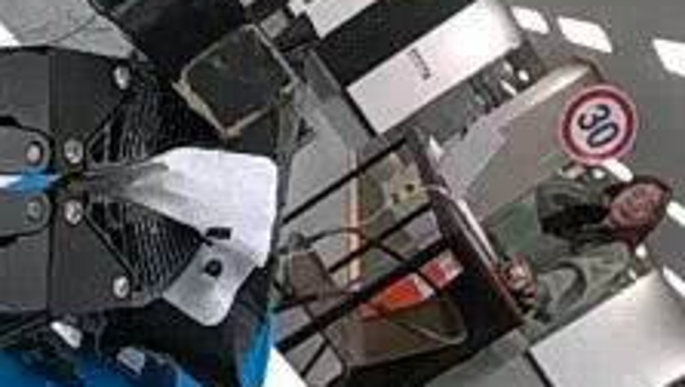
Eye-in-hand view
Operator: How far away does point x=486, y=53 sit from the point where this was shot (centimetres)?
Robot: 714.3 centimetres
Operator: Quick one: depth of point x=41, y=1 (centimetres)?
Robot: 284.0 centimetres
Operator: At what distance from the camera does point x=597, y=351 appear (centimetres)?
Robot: 707.7 centimetres
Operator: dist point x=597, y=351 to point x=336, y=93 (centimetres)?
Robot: 402.2 centimetres
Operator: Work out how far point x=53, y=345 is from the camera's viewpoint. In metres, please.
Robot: 0.442 metres
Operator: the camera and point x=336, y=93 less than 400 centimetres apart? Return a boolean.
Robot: False
